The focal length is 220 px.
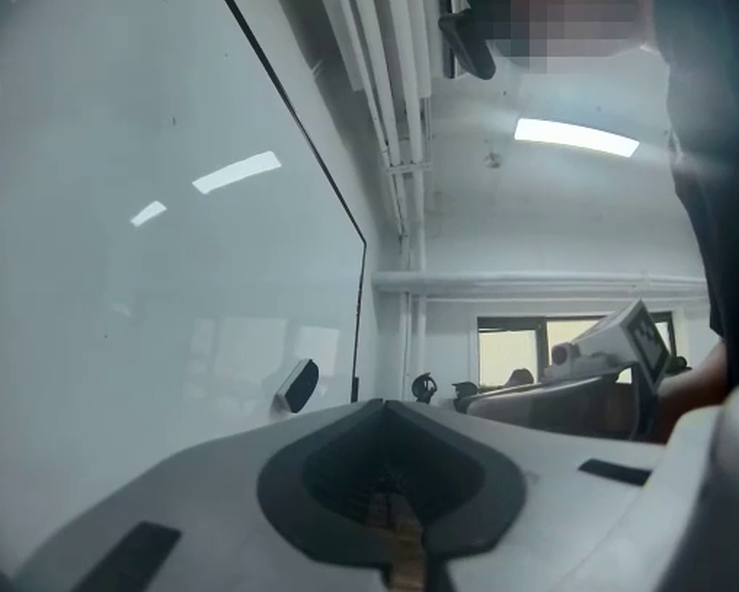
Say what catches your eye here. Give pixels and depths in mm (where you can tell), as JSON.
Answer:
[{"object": "board", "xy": [137, 285]}, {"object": "eraser", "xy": [297, 384], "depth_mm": 419}]

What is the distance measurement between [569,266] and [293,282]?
317.2cm

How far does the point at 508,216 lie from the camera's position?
2537 millimetres

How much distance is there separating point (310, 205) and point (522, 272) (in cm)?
215.1

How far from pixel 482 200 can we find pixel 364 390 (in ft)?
9.282

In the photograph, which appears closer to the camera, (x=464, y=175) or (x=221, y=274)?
(x=221, y=274)

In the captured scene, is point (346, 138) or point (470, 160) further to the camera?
point (470, 160)

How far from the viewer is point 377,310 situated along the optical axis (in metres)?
2.530

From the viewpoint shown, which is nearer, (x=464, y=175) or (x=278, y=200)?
(x=278, y=200)

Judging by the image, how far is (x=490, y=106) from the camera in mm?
1480

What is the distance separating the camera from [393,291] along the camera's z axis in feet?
8.012

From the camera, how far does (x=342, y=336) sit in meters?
0.732

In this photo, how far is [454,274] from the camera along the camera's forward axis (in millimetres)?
2046

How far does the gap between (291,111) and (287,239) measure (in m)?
0.306

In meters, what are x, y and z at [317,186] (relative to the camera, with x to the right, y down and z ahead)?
(-0.144, -0.297, 0.558)

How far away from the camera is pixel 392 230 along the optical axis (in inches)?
112.62

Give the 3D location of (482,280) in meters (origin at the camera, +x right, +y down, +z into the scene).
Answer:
(1.095, -0.155, 1.976)

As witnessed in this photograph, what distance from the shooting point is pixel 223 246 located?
29.4 centimetres
